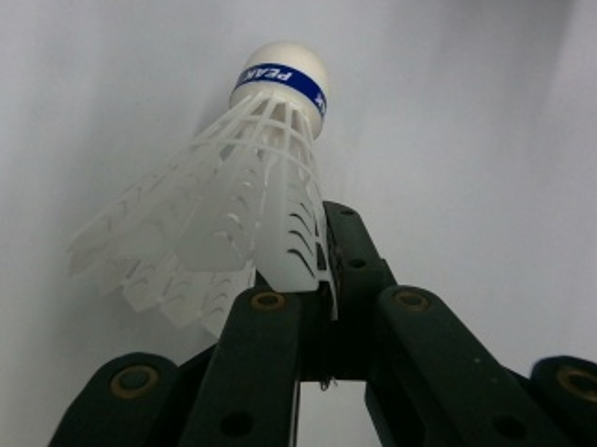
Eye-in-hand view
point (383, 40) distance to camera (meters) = 0.159
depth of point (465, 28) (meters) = 0.162
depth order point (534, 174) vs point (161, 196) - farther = point (534, 174)
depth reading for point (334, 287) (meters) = 0.086
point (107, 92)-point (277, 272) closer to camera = point (277, 272)
